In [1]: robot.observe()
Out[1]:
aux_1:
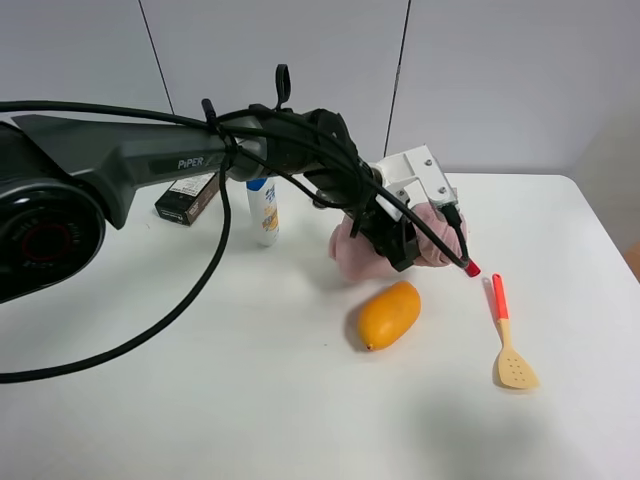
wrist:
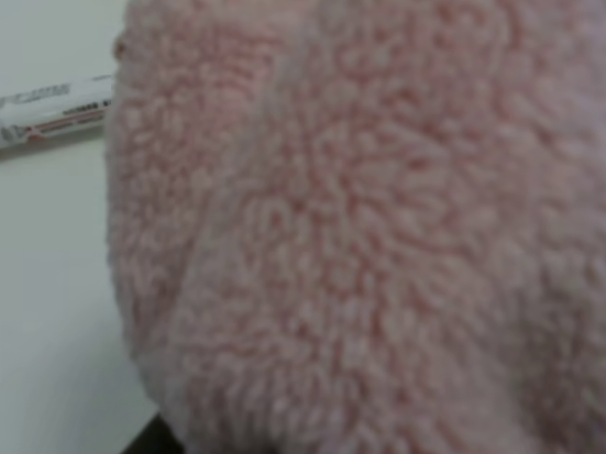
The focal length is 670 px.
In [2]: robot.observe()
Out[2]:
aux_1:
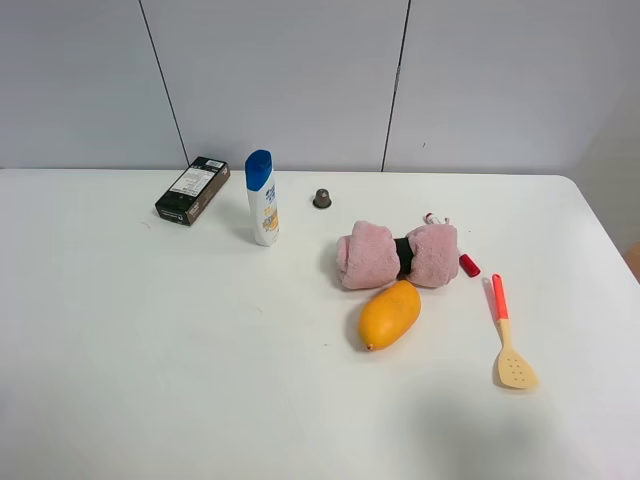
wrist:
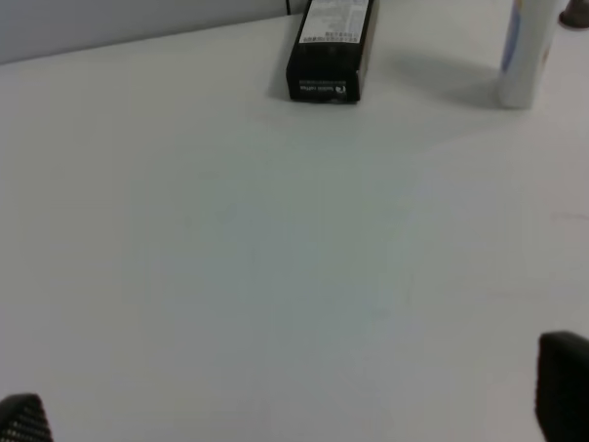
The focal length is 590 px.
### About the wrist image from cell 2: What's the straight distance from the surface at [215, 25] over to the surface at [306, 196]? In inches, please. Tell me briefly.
Best guess: 10.2 inches.

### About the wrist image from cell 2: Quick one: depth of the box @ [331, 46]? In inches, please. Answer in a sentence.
The camera is 19.7 inches from the box @ [331, 46].

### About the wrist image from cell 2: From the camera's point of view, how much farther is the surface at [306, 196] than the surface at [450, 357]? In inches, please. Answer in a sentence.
The gap is 3.8 inches.

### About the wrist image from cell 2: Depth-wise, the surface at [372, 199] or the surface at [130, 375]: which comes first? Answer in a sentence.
The surface at [130, 375] is the nearer one.

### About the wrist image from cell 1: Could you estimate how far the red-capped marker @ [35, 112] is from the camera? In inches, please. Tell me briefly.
8.1 inches from the camera.

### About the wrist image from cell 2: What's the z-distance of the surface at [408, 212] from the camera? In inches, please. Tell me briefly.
Somewhere near 17.0 inches.

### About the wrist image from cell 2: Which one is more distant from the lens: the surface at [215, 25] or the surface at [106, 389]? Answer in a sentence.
The surface at [215, 25] is further away.

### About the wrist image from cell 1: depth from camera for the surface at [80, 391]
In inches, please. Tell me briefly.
7.3 inches.

